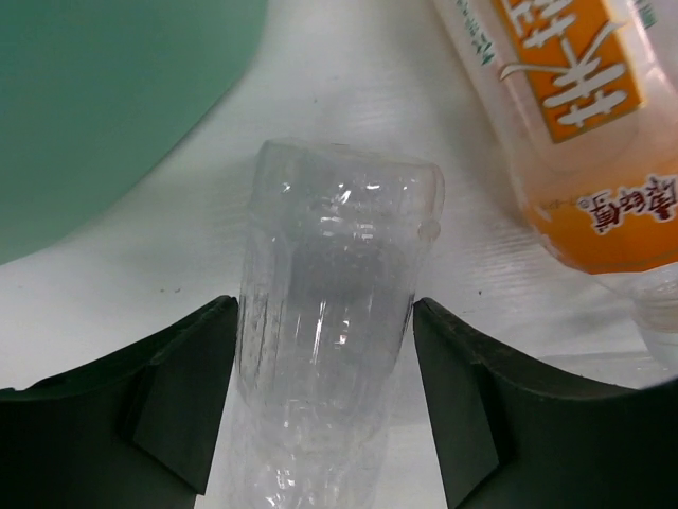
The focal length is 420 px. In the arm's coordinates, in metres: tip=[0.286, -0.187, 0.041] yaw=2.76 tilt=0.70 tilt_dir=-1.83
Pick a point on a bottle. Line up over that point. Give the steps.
Bottle: pixel (575, 76)
Where the gripper would land: (333, 288)
Error right in the image: about 0.066 m
Error up in the image: about 0.069 m
Image right, in the arm's axes = (cos(yaw), sin(yaw)) = (cos(2.76), sin(2.76)) = (-0.928, 0.372)
Image up, in the arm's axes = (-sin(yaw), cos(yaw)) = (-0.372, -0.928)
Move = error right * image right + error up * image up = 0.066 * (-0.928, 0.372) + 0.069 * (-0.372, -0.928) = (-0.087, -0.039) m
New position = tip + move = (0.286, -0.187) + (-0.087, -0.039) = (0.199, -0.226) m
Length of the move = sqrt((-0.087)^2 + (-0.039)^2) = 0.095 m
Lined up before the move (within 0.02 m)? 0.095 >= 0.02, so no
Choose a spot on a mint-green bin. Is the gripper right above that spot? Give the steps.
Mint-green bin: pixel (107, 80)
Where the gripper would land: (333, 288)
Error right in the image: about -0.087 m
Error up in the image: about 0.083 m
Image right, in the arm's axes = (cos(yaw), sin(yaw)) = (cos(2.76), sin(2.76)) = (-0.928, 0.372)
Image up, in the arm's axes = (-sin(yaw), cos(yaw)) = (-0.372, -0.928)
Move = error right * image right + error up * image up = -0.087 * (-0.928, 0.372) + 0.083 * (-0.372, -0.928) = (0.050, -0.109) m
New position = tip + move = (0.286, -0.187) + (0.050, -0.109) = (0.336, -0.296) m
Length of the move = sqrt(0.050^2 + (-0.109)^2) = 0.120 m
Lined up (within 0.02 m)? 0.120 >= 0.02, so no
